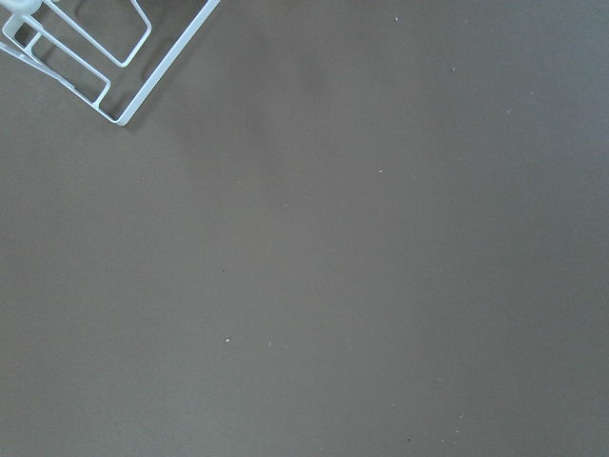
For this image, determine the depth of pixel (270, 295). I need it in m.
Approximately 0.395 meters.

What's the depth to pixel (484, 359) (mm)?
391 millimeters.

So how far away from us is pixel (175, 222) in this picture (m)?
Its depth is about 0.396 meters.

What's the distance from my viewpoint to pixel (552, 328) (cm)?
I'd estimate 38.9 centimeters.

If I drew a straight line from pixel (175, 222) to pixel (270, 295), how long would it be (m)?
Just about 0.107 meters.

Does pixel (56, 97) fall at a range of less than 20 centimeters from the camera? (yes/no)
no

